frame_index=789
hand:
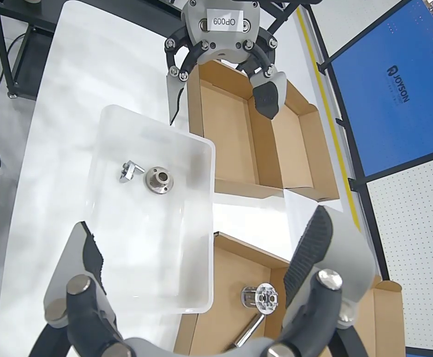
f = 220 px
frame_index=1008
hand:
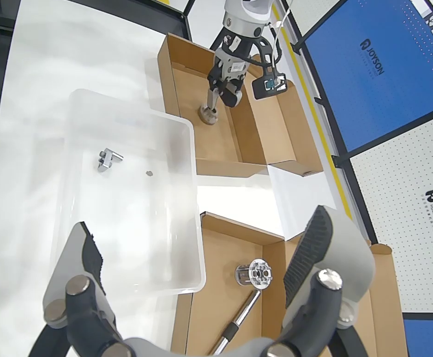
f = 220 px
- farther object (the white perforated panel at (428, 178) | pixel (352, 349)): the white perforated panel at (428, 178)
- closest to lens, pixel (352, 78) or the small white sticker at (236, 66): the small white sticker at (236, 66)
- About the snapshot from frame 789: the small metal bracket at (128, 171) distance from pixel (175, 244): 15.6 centimetres
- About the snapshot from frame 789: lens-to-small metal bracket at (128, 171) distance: 39.0 centimetres
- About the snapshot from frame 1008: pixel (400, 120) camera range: 176.7 centimetres
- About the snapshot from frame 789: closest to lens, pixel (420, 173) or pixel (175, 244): pixel (175, 244)
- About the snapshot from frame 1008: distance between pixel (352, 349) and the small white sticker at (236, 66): 47.5 centimetres
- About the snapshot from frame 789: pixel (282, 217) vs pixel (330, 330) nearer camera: pixel (330, 330)
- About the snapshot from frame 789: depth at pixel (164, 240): 40.0 centimetres
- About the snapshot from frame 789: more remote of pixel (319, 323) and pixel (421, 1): pixel (421, 1)
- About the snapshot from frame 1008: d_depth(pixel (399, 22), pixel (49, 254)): 148.5 centimetres
